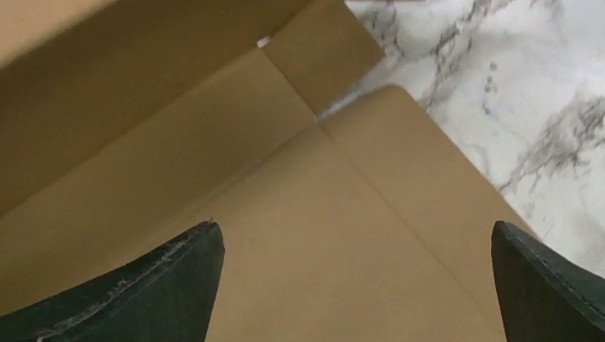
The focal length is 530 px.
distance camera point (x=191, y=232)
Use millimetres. 141 millimetres
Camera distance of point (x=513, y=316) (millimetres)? 119 millimetres
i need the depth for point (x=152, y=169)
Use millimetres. 312 millimetres
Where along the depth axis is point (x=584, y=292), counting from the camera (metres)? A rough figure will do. 0.09 metres
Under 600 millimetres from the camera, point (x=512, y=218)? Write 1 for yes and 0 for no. 1
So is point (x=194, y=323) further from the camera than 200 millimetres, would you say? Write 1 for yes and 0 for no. 0
